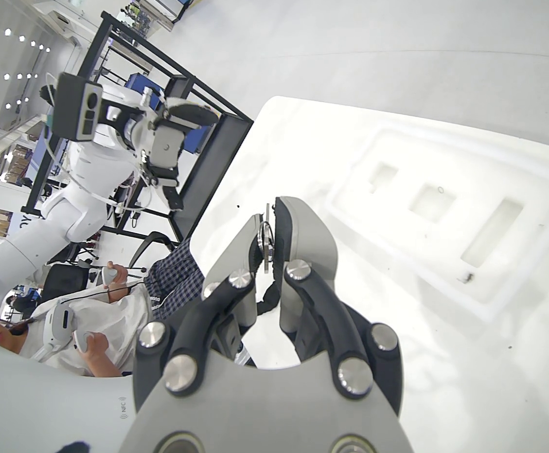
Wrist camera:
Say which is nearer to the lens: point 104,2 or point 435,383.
point 435,383
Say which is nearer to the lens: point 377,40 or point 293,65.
point 377,40
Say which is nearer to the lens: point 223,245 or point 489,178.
point 489,178
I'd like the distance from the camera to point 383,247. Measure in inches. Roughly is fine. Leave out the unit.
14
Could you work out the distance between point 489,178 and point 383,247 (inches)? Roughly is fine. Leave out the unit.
7
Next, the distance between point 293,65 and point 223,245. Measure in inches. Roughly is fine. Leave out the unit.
70
